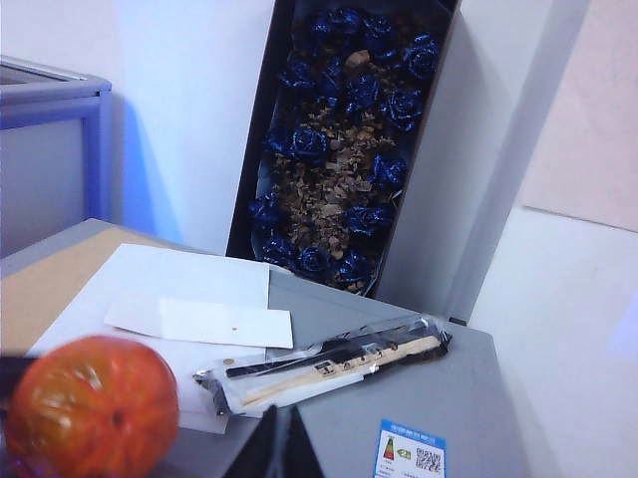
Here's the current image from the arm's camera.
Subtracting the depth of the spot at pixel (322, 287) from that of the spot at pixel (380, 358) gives -11 cm.
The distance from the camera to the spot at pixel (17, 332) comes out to 32 cm.
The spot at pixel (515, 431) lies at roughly 33 cm from the camera.
